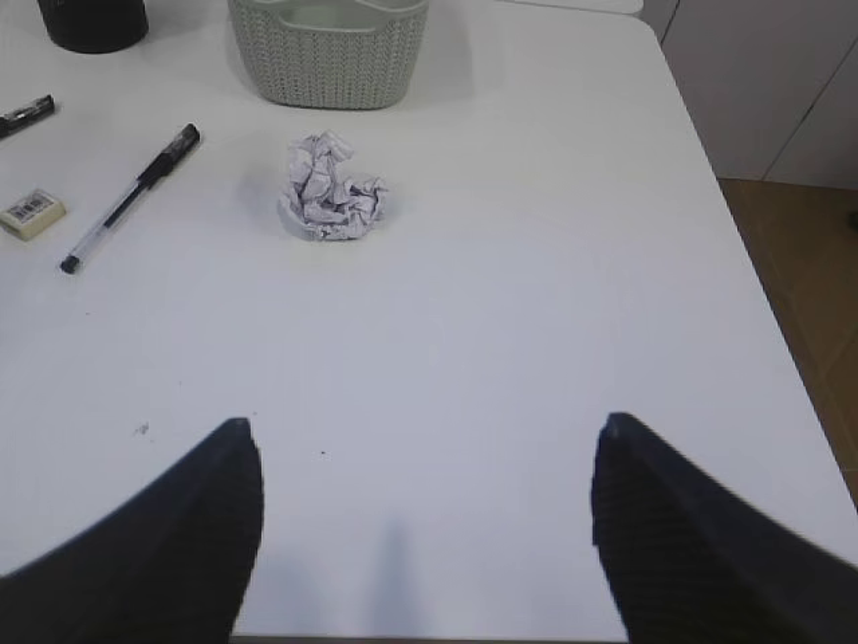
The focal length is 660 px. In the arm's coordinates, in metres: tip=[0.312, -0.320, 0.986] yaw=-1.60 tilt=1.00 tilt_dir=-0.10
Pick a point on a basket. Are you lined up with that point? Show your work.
Basket: pixel (331, 54)
Going straight down, the gripper lands at: (360, 607)
Error right in the picture ≈ -0.037 m
Error up in the picture ≈ 0.364 m
Picture right, in the arm's axes = (cos(yaw), sin(yaw)) = (cos(-1.60), sin(-1.60)) = (-0.029, -1.000)
Picture up, in the arm's axes = (-sin(yaw), cos(yaw)) = (1.000, -0.029)
Move = error right · picture right + error up · picture up = -0.037 · (-0.029, -1.000) + 0.364 · (1.000, -0.029) = (0.365, 0.026) m
Goal = tip + move = (0.312, -0.320) + (0.365, 0.026) = (0.677, -0.294) m
Length of the move = √(0.365² + 0.026²) = 0.366 m
Lined up (within 0.02 m)? 0.366 ≥ 0.02, so no
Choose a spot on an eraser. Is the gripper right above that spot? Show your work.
Eraser: pixel (36, 211)
Going straight down, the gripper lands at: (360, 607)
Error right in the picture ≈ -0.212 m
Error up in the picture ≈ 0.230 m
Picture right, in the arm's axes = (cos(yaw), sin(yaw)) = (cos(-1.60), sin(-1.60)) = (-0.029, -1.000)
Picture up, in the arm's axes = (-sin(yaw), cos(yaw)) = (1.000, -0.029)
Move = error right · picture right + error up · picture up = -0.212 · (-0.029, -1.000) + 0.230 · (1.000, -0.029) = (0.236, 0.205) m
Goal = tip + move = (0.312, -0.320) + (0.236, 0.205) = (0.548, -0.115) m
Length of the move = √(0.236² + 0.205²) = 0.313 m
Lined up (within 0.02 m)? 0.313 ≥ 0.02, so no
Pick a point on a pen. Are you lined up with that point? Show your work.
Pen: pixel (182, 144)
Going straight down, the gripper lands at: (360, 607)
Error right in the picture ≈ -0.139 m
Error up in the picture ≈ 0.307 m
Picture right, in the arm's axes = (cos(yaw), sin(yaw)) = (cos(-1.60), sin(-1.60)) = (-0.029, -1.000)
Picture up, in the arm's axes = (-sin(yaw), cos(yaw)) = (1.000, -0.029)
Move = error right · picture right + error up · picture up = -0.139 · (-0.029, -1.000) + 0.307 · (1.000, -0.029) = (0.311, 0.130) m
Goal = tip + move = (0.312, -0.320) + (0.311, 0.130) = (0.623, -0.190) m
Length of the move = √(0.311² + 0.130²) = 0.337 m
Lined up (within 0.02 m)? 0.337 ≥ 0.02, so no
